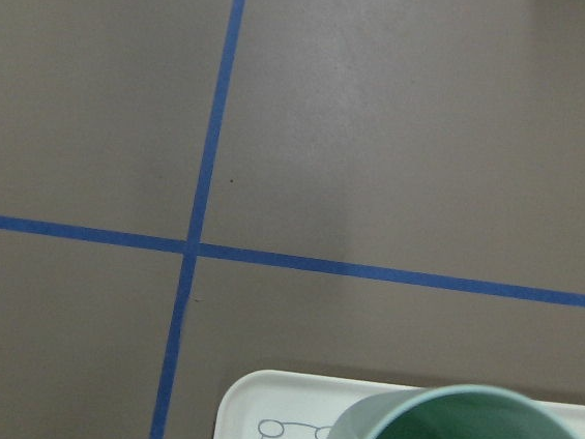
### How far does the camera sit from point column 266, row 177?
Along the camera's viewing axis, point column 266, row 177 is 14.6 inches out.

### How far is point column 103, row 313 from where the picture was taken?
From the look of it, point column 103, row 313 is 13.4 inches from the camera.

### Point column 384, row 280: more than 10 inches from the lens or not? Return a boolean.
true

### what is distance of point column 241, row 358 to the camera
From the viewpoint of this photo, point column 241, row 358 is 13.5 inches away.

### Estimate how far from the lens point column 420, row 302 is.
The estimated depth of point column 420, row 302 from the camera is 14.3 inches.

